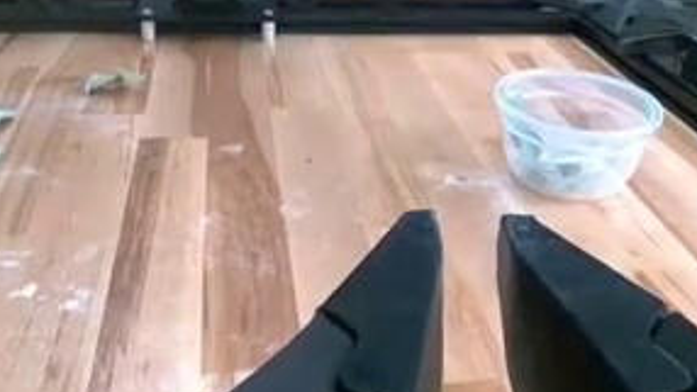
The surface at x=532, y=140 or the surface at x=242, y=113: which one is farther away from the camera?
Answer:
It would be the surface at x=242, y=113.
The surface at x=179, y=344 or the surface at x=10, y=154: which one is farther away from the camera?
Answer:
It would be the surface at x=10, y=154.
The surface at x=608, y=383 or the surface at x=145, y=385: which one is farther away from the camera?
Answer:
It would be the surface at x=145, y=385.
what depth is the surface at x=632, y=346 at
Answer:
Around 69 mm.
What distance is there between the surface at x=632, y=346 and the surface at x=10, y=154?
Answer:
Estimated: 500 mm.
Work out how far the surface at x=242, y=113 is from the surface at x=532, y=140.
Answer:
~217 mm
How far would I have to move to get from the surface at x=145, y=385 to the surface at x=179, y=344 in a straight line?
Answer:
I'd say 27 mm.
